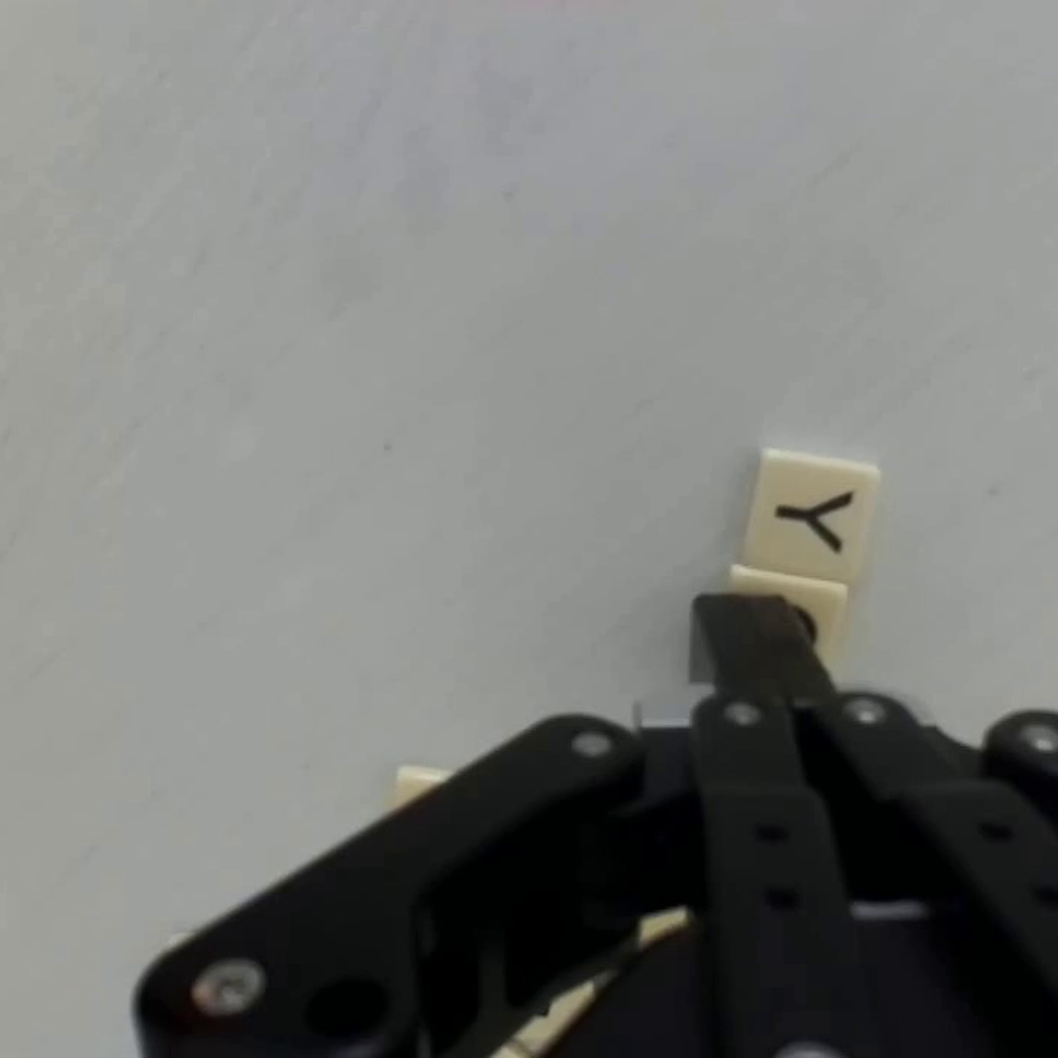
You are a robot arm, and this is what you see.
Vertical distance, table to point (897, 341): 0.0 cm
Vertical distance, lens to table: 17.0 cm
